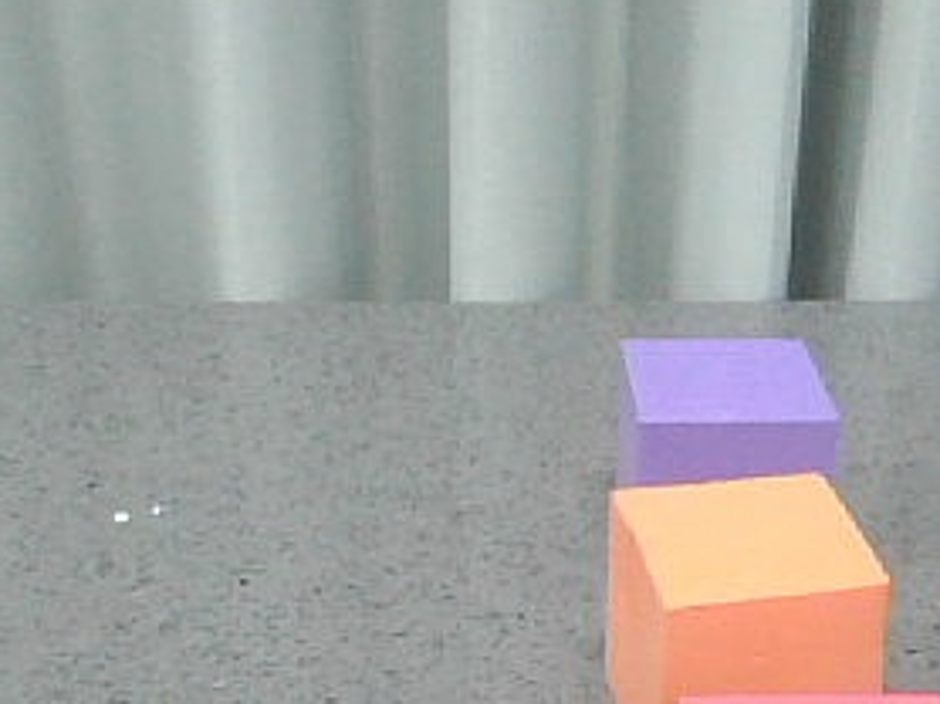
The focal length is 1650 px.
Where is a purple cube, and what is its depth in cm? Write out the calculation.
Position in the image: (715, 407)
Edge pixels: (623, 412), (836, 412)
Size in the image = 836 - 623 = 213 px
Real size ~ 6.4 cm
Depth = focal length * real size / size in the image = 1650 * 6.4 / 213 = 49.6 cm
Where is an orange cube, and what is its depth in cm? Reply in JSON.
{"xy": [752, 587], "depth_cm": 40.4}
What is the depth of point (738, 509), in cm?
43.5
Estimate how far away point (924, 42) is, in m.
0.69
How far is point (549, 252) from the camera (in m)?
0.71
